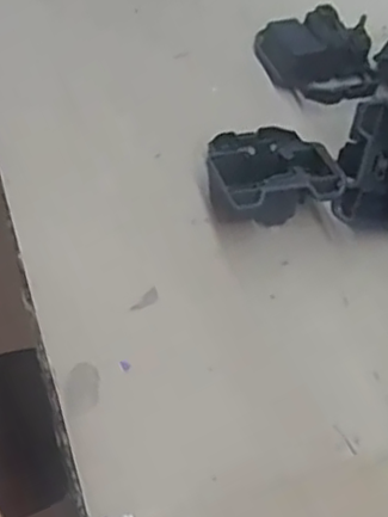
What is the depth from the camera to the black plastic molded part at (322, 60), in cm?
49.3
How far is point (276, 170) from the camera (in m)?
0.422
